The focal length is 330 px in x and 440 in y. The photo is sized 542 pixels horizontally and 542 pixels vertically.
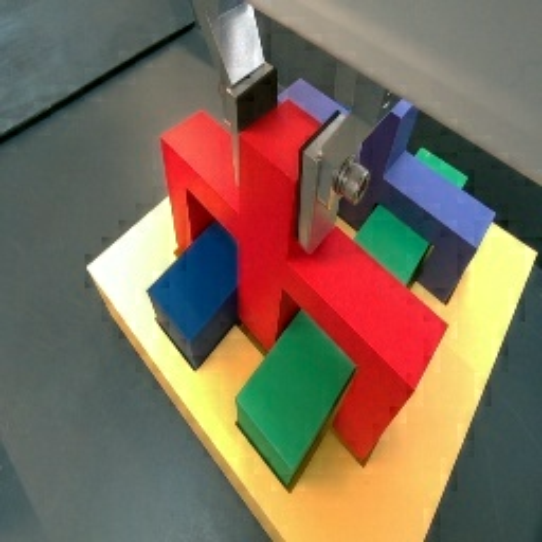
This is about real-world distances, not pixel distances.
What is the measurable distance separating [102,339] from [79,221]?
104 mm

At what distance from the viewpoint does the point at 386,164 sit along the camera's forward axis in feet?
0.672

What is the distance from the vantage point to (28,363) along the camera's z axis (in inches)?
9.81

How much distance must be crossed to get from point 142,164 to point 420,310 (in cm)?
30.4

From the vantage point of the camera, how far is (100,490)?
213mm

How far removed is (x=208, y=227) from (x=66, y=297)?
152 mm

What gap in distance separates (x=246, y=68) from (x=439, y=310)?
0.172 metres

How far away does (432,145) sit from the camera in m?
0.327

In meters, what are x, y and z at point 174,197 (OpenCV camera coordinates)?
(-0.055, -0.033, 0.199)

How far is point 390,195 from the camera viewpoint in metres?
0.213

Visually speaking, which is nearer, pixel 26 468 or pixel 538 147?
pixel 538 147

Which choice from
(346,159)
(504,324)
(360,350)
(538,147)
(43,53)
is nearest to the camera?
(538,147)

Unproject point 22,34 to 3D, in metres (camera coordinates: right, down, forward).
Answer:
(-0.269, -0.197, 0.364)

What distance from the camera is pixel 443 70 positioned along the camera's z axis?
0.061 metres

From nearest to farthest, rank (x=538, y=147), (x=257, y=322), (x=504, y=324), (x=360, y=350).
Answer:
(x=538, y=147) < (x=360, y=350) < (x=257, y=322) < (x=504, y=324)

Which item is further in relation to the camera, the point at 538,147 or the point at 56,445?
the point at 56,445

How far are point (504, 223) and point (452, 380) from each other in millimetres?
181

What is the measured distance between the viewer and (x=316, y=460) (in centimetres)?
17.4

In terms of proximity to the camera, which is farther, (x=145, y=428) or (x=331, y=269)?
(x=145, y=428)

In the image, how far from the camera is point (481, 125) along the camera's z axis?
0.200 ft

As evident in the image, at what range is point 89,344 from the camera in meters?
0.258

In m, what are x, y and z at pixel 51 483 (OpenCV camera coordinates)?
(-0.139, 0.105, 0.214)

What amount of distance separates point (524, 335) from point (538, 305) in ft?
0.106
